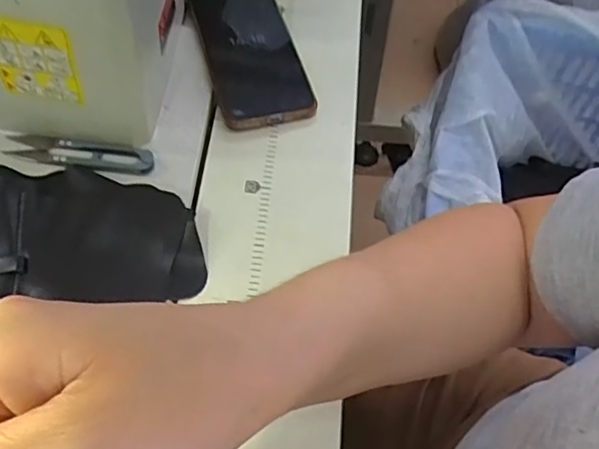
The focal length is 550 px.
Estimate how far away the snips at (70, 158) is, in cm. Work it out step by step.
Edge pixels: (6, 150), (154, 168)
Physical size ≈ 10.6 cm
Size in pixels = √((154 − 6)² + (168 − 150)²) = 149 px
Distance from the camera = focal length × physical size / size in pixels = 550 × 10.6 / 149 = 39.1 cm
